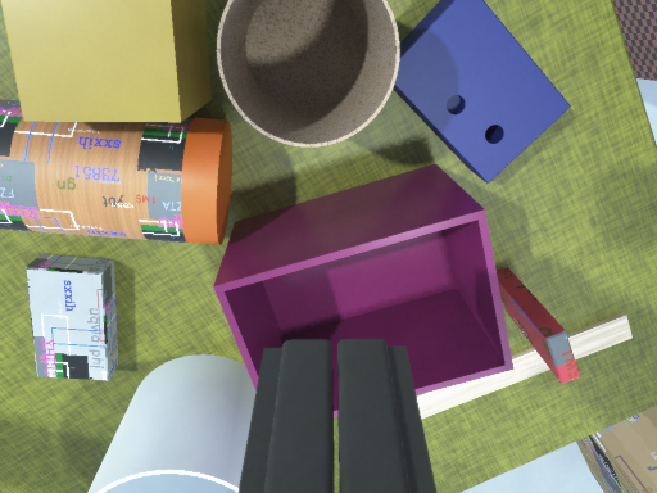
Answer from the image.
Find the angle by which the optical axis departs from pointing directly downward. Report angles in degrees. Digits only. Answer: 22
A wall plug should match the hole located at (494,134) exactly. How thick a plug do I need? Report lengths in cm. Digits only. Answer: 0.9
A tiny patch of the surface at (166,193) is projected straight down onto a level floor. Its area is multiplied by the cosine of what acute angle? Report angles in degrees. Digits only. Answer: 3
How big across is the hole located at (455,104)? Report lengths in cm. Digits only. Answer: 0.9
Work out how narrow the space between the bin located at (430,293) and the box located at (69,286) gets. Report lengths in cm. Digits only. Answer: 7.1
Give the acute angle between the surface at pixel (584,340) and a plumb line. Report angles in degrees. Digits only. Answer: 90
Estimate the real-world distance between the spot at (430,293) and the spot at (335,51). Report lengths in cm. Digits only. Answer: 14.5
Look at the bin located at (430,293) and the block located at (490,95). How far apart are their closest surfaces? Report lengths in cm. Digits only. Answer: 1.1
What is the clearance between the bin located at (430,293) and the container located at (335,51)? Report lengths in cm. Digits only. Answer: 4.5
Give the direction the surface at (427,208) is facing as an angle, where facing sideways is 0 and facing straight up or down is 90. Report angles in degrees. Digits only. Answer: 0
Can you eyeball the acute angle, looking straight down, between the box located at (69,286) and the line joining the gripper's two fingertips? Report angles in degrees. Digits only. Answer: 83
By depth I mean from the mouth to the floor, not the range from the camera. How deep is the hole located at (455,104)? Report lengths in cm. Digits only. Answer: 0.7
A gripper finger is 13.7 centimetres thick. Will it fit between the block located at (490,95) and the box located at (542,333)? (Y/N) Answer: N.
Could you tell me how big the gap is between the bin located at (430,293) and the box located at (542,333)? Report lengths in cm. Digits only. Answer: 1.9
